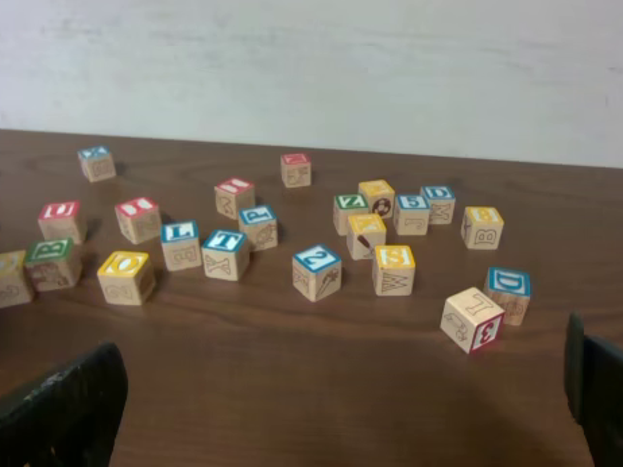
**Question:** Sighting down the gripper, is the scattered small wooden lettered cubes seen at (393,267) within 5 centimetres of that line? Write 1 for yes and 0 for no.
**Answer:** 0

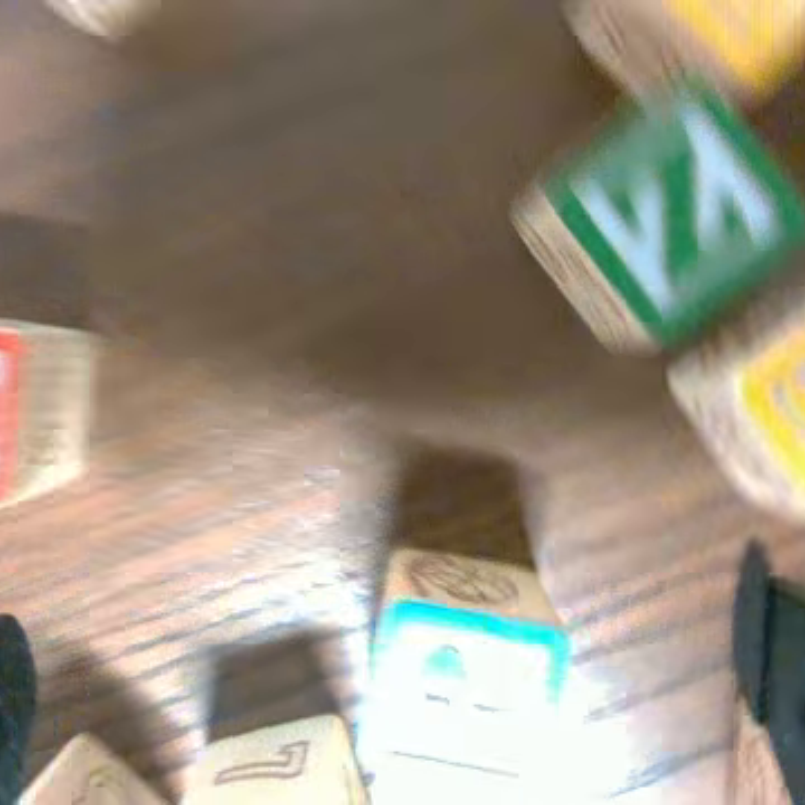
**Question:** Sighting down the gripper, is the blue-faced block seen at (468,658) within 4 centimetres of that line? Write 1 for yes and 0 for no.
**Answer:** 1

